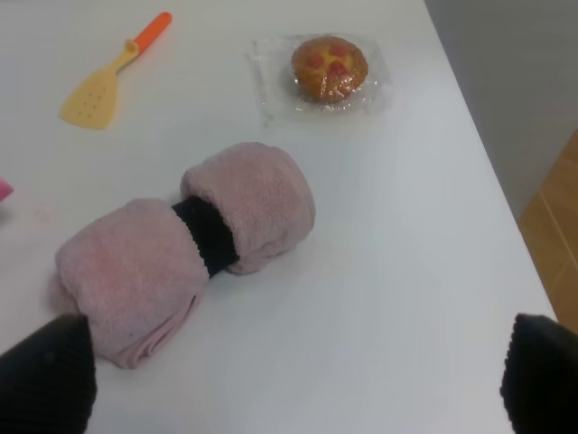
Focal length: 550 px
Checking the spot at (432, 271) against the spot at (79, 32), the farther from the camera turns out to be the spot at (79, 32).
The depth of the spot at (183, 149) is 49.7 cm.
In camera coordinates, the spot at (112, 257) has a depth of 33.6 cm.
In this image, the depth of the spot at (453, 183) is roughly 48.5 cm.
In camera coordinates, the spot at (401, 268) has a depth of 43.1 cm.
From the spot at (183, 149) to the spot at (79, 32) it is 21.0 cm.
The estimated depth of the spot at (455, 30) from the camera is 82.1 cm.
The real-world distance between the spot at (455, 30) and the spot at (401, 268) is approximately 52.7 cm.
